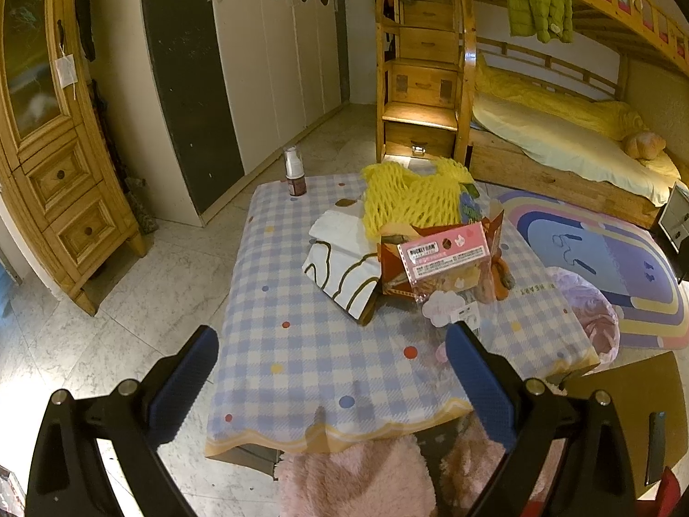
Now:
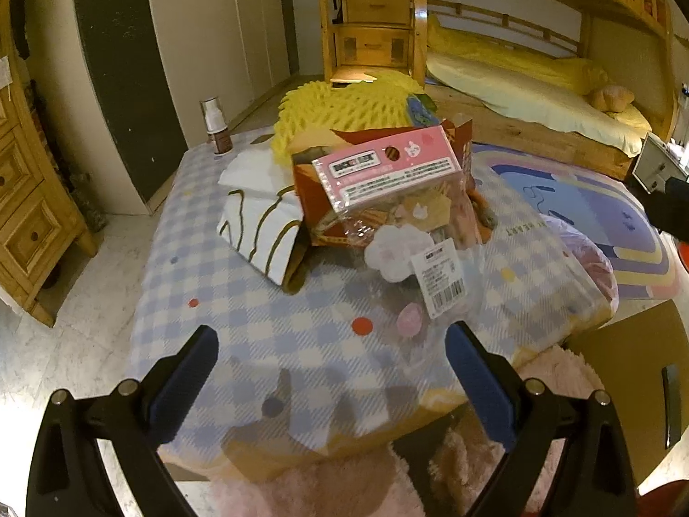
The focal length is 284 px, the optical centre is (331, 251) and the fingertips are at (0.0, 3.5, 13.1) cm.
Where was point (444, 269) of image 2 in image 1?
[469, 321]
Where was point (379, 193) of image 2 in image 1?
[436, 271]
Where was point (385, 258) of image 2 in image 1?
[434, 312]
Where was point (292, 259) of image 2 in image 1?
[368, 303]
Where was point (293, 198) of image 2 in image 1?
[375, 261]
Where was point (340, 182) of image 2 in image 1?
[413, 262]
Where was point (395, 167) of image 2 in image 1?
[448, 253]
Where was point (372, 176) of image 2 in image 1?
[433, 260]
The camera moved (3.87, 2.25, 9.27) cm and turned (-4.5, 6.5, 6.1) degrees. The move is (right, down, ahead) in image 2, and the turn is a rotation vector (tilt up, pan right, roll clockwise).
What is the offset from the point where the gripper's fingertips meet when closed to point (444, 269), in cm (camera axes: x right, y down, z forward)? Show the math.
In image 1: (469, 321)
Lens distortion: too large to triangulate
Depth by eye ~ 16.1 cm
Right of the camera ~ 6.8 cm
Down from the camera ~ 1.1 cm
From the fingertips = (right, down, depth) - fingertips = (6.8, 1.1, 16.1) - (0.0, 3.5, 13.1) = (6.8, -2.4, 3.0) cm
Is that point where the fingertips would close? no
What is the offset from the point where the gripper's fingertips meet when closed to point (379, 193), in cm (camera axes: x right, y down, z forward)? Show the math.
In image 1: (436, 271)
Lens distortion: small
Corrected for the turn = (436, 271) rotated by (4.5, -6.5, -6.1) degrees = (401, 239)
Disparity in y = 239 - 193 = 46 px
Pixels from centre = 239 - 251 = -12 px
Depth = (focal length * move down - pixels from centre * move ahead) / disparity = (284 * 2.25 - (-12) * 9.27) / 46 = (639 - (-111.24)) / 46 = 750.24 / 46 = 16.3 cm
Right of the camera ~ 2.9 cm
Down from the camera ~ -3.4 cm
From the fingertips = (right, down, depth) - fingertips = (2.9, -3.4, 16.3) - (0.0, 3.5, 13.1) = (2.9, -6.9, 3.2) cm
Is that point where the fingertips would close? no
